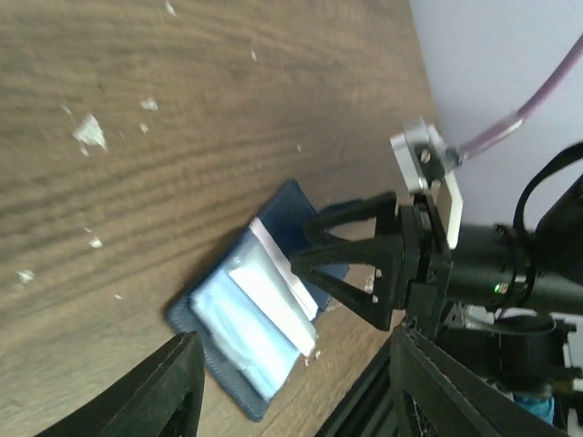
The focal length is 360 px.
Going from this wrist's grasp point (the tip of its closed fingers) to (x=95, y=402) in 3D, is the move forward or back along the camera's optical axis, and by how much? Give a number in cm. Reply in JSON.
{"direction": "back", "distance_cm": 3.7}

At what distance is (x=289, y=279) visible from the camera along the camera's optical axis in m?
0.274

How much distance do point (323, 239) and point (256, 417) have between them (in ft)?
0.455

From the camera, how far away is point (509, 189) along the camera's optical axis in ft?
2.148

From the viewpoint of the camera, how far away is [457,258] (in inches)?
9.13

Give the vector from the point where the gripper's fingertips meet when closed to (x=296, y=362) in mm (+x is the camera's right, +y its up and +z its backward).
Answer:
(0, -77, -187)

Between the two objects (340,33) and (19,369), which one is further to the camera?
(340,33)

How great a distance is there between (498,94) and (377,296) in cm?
56.8

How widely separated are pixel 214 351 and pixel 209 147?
13.4 centimetres

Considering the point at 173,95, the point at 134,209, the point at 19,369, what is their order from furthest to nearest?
the point at 173,95, the point at 134,209, the point at 19,369

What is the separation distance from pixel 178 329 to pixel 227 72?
0.188 m

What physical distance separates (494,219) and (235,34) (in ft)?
1.989

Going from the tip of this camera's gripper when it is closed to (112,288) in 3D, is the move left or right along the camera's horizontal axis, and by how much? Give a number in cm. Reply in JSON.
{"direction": "left", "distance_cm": 9.6}

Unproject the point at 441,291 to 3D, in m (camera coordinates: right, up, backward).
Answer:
(0.088, -0.042, -0.213)

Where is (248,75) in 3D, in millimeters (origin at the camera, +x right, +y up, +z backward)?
(-38, 118, -287)

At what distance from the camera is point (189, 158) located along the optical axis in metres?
0.234

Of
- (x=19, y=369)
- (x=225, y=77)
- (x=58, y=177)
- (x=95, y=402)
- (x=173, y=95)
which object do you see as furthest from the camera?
(x=225, y=77)

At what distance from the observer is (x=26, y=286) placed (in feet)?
0.518

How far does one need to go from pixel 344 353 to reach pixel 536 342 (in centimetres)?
23.1

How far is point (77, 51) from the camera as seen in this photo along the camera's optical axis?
189mm

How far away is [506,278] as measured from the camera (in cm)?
22.6

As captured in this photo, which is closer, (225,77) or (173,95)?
(173,95)

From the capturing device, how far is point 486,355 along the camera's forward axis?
43.2 cm

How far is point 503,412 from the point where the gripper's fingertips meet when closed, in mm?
52

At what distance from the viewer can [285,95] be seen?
12.59 inches

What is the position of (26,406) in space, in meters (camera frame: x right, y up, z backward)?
(-0.115, -0.080, -0.152)

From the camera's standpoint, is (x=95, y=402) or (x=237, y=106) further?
(x=237, y=106)
